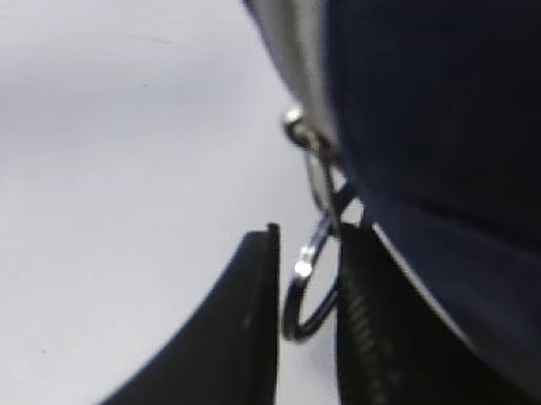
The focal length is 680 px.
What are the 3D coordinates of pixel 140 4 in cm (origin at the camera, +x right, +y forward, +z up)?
(-4.3, 22.5, 6.5)

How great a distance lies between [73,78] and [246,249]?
0.14 metres

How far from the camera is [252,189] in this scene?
0.19 m

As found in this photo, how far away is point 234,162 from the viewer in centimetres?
19.5

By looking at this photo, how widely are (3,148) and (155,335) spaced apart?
8.1cm

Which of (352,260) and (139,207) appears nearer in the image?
(352,260)

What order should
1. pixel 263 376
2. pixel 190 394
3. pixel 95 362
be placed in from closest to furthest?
pixel 190 394, pixel 263 376, pixel 95 362

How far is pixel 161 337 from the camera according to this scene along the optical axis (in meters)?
0.18

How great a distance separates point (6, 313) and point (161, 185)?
0.05 m

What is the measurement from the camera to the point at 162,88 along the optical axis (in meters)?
0.21

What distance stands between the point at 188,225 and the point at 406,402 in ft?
0.42

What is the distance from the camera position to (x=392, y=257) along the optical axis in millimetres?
104

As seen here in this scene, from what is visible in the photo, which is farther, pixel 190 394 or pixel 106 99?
pixel 106 99

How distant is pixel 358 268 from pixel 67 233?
0.402 feet

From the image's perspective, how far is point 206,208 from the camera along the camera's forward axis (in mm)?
192

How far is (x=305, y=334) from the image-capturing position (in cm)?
17.1

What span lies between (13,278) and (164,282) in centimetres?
4.5

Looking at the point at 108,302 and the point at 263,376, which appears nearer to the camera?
the point at 263,376

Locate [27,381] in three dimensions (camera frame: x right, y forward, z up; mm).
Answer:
(-63, 189, -46)

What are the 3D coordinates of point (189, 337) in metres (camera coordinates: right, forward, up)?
(-0.010, 0.085, -0.016)

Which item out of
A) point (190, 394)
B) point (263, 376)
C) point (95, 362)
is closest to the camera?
point (190, 394)

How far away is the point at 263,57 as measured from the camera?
20.4 cm

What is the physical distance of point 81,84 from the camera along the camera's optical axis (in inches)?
8.62
